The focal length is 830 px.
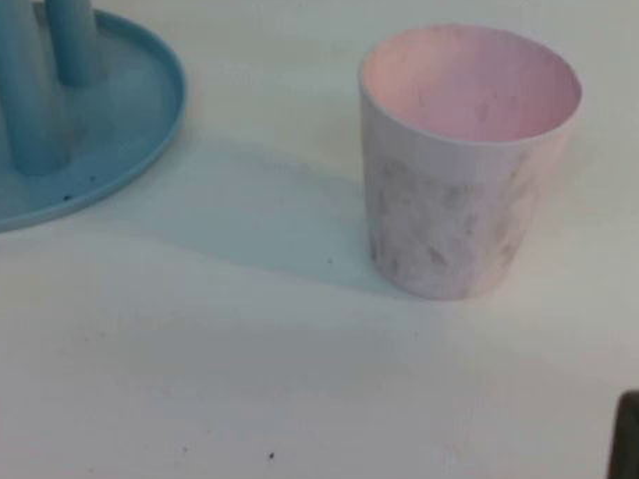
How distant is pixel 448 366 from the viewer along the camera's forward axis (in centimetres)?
31.6

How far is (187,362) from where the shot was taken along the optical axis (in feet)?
1.032

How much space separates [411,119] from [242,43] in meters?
0.186

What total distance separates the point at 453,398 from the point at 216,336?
93 mm

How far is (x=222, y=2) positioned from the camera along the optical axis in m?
0.527

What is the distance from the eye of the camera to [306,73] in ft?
1.537

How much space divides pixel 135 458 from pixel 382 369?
9.4cm

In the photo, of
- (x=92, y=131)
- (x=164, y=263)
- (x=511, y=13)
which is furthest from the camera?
(x=511, y=13)

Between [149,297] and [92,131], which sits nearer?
[149,297]

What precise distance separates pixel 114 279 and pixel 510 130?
0.173 meters

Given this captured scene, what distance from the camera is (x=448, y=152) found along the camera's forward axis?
278 millimetres

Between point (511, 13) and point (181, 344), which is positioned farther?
point (511, 13)

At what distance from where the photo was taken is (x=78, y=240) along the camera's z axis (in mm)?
364

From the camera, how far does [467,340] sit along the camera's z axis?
12.83 inches

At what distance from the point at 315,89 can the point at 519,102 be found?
156 mm

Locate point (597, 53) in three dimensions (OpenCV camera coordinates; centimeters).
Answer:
(16.3, -10.9, 48.7)

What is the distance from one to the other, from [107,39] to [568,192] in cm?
27.2

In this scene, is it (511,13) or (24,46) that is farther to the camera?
(511,13)

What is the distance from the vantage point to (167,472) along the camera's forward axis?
0.280 m

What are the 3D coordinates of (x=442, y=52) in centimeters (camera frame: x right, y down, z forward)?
(4.7, -7.3, 32.3)

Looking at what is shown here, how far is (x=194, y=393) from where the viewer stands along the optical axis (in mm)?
304

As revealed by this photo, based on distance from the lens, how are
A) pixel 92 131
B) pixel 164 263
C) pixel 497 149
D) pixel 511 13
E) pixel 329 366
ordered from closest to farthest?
1. pixel 497 149
2. pixel 329 366
3. pixel 164 263
4. pixel 92 131
5. pixel 511 13

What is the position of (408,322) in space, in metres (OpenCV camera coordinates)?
(0.035, 0.033, 0.332)
